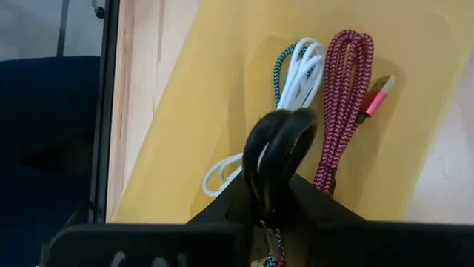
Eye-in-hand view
Teleop check — nudging the hand 50 mm forward, would it still be short of the connector? -> No.
You're looking through the wrist camera. How would you move to aim straight at the connector (mm)? Reply in plain English. -> Depth aside, aligning with the connector needs a move of 67 mm to the right and 29 mm up.
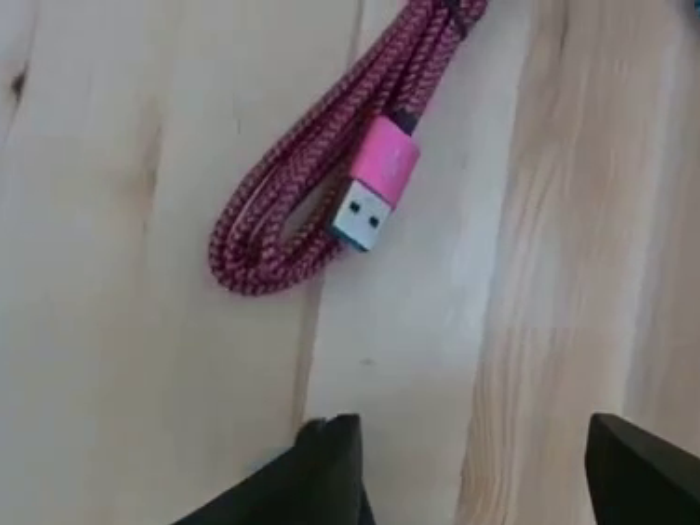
Teleop check — nudging the hand 82 mm forward, would it still be short of the connector at (388, 155)? -> No.
You're looking through the wrist camera. How would you move to aim straight at the connector at (388, 155) (mm)? Reply in plain English. -> Depth aside, aligning with the connector at (388, 155) needs a move of 17 mm to the left and 47 mm up.
